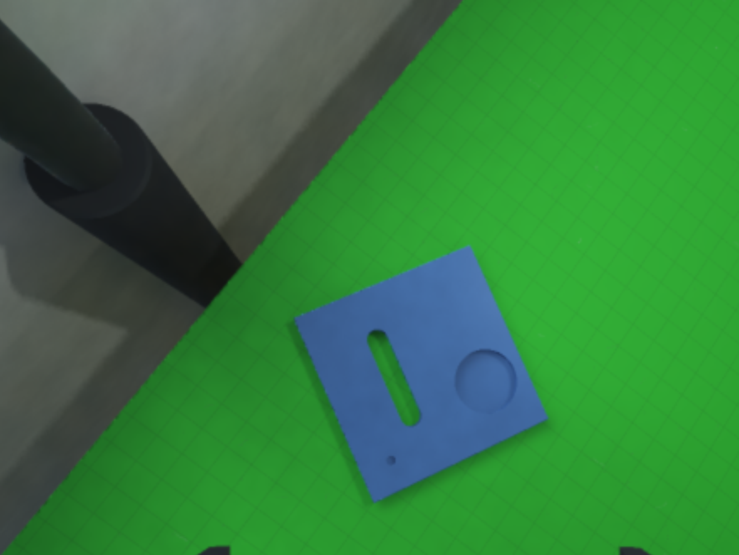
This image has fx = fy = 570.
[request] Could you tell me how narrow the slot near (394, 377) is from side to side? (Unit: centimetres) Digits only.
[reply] 1.7
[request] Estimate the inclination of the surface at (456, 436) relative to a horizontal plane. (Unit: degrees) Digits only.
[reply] 0
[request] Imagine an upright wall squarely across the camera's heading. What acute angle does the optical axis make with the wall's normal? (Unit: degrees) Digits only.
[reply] 78
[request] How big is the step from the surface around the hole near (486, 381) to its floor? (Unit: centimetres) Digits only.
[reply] 0.6
